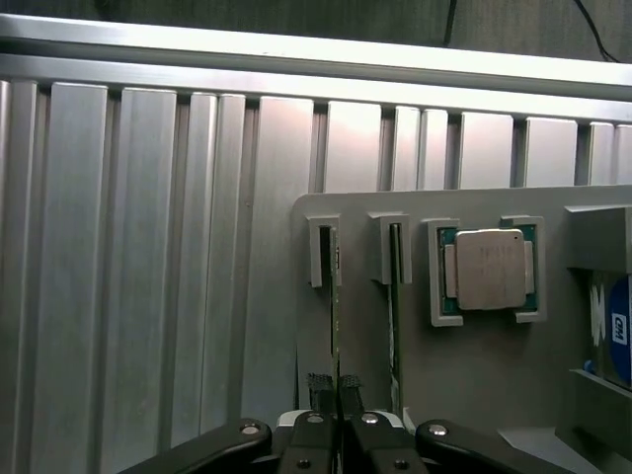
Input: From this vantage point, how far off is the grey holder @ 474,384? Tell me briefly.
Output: The estimated depth of the grey holder @ 474,384 from the camera is 222 mm.
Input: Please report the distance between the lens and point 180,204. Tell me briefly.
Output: Point 180,204 has a depth from the camera of 224 mm.
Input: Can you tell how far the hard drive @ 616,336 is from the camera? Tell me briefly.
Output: The hard drive @ 616,336 lies at roughly 201 mm from the camera.
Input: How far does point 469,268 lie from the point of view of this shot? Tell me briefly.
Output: From the viewpoint of this photo, point 469,268 is 208 mm away.
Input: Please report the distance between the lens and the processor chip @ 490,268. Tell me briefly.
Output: Looking through the camera, the processor chip @ 490,268 is about 208 mm away.
